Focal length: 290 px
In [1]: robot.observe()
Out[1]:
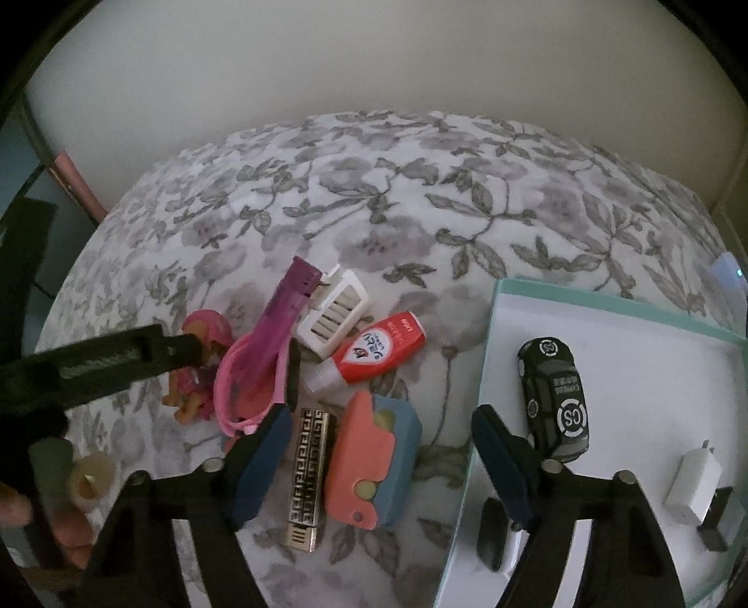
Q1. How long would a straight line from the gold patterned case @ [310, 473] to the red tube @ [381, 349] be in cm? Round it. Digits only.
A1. 8

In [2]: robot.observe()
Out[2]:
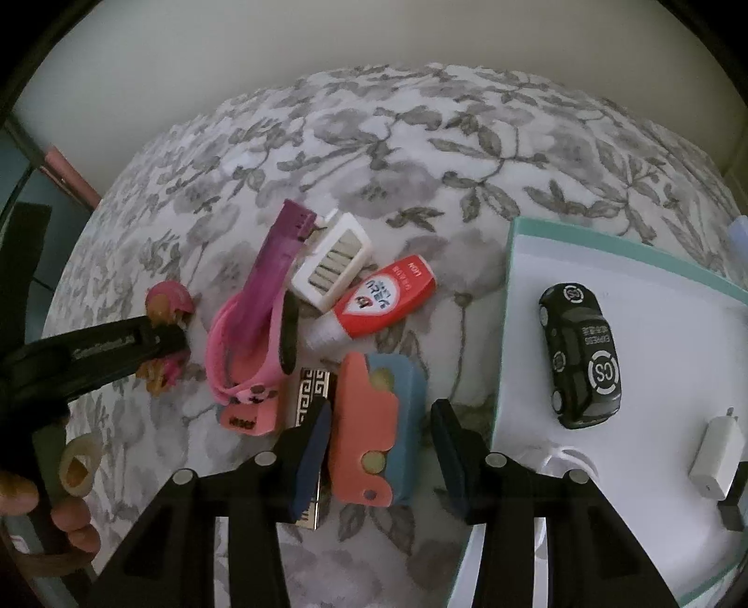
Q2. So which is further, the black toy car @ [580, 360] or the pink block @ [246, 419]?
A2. pink block

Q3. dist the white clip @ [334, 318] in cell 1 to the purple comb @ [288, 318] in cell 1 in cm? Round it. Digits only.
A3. 4

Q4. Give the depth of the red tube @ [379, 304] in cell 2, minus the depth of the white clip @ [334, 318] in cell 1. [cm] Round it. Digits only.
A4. -3

